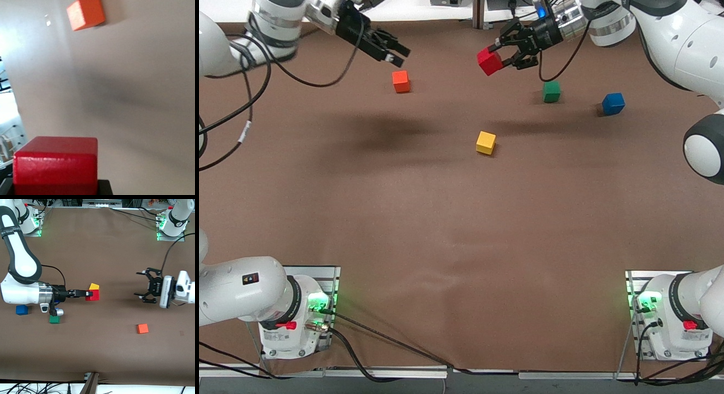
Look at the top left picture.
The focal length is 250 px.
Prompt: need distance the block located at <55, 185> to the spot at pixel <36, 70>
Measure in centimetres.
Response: 77.4 centimetres

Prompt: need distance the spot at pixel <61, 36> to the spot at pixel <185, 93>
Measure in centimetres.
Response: 38.0 centimetres

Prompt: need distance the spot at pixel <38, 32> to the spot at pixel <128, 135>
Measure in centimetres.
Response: 44.2 centimetres

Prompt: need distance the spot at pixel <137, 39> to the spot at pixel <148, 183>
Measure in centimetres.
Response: 31.0 centimetres

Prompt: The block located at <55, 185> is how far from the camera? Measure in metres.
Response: 0.147 metres

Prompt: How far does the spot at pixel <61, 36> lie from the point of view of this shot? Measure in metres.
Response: 0.643 metres

